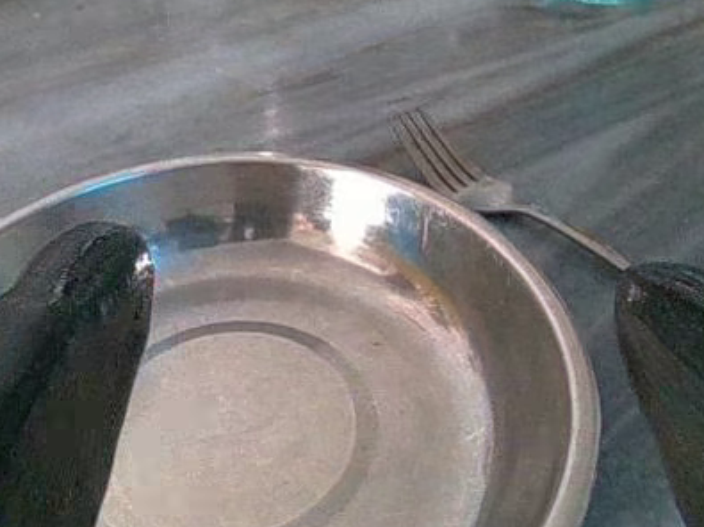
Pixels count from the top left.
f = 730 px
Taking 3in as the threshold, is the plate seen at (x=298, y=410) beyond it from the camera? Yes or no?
yes
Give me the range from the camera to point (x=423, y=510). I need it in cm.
16.7cm
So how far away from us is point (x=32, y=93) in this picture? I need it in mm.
327mm
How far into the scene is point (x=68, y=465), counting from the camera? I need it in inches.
2.9in
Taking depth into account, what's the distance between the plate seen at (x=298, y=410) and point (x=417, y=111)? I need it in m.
0.174m
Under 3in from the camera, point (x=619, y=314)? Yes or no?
no
